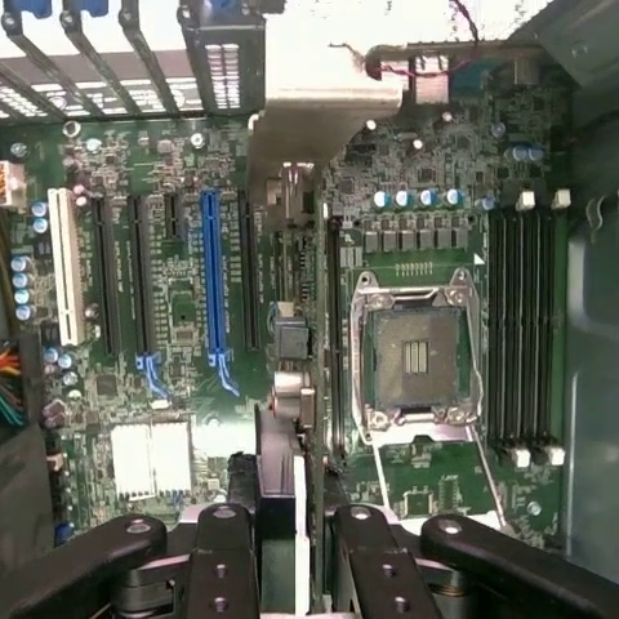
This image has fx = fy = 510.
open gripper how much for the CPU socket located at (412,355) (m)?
0.074 metres

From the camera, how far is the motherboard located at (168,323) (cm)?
29.3 centimetres

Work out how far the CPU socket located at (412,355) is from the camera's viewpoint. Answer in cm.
29.9 centimetres

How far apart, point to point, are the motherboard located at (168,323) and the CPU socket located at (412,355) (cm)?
14.4 centimetres

